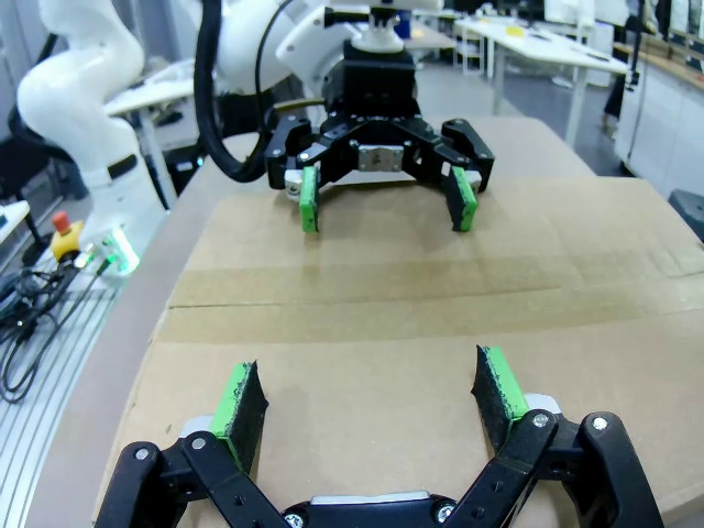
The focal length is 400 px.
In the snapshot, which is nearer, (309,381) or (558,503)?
(558,503)

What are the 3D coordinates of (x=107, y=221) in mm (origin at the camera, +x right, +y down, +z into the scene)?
(-400, -86, 563)

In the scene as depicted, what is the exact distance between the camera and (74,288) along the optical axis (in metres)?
0.58

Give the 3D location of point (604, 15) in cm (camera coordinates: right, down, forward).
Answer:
(307.7, -316.3, 344.5)

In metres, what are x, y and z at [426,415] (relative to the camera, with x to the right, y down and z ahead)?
(0.026, 0.050, 0.135)

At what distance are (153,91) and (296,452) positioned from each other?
187.7 cm

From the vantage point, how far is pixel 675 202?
1.23 m

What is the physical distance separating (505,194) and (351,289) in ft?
0.48

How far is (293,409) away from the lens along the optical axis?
14.0 cm

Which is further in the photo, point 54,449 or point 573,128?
point 573,128

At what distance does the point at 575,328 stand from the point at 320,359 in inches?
4.37

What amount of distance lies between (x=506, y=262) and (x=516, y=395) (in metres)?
0.10

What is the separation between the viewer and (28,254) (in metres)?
2.08

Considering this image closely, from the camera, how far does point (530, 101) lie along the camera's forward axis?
3147mm

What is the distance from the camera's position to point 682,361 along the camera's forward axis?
13.2 cm

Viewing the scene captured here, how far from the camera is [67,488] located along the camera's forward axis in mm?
213

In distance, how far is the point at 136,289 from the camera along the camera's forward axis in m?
0.38

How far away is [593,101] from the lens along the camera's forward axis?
348.1cm

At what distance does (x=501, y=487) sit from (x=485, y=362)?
0.173ft

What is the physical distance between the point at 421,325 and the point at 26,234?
3261 mm

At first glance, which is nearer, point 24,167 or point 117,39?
point 117,39

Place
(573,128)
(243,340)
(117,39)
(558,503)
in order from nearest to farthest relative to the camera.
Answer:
(558,503)
(243,340)
(117,39)
(573,128)

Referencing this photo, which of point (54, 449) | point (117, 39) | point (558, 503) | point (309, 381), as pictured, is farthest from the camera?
point (117, 39)
